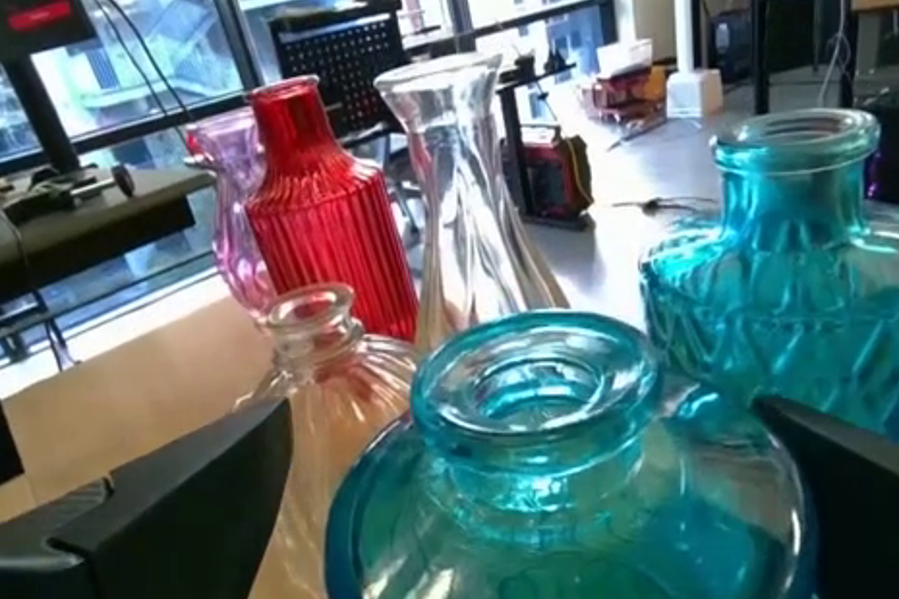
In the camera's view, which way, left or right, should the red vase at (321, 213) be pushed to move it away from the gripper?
left

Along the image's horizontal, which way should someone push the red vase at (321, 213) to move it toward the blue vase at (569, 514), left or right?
right

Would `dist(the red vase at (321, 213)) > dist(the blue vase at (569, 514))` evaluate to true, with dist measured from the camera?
yes

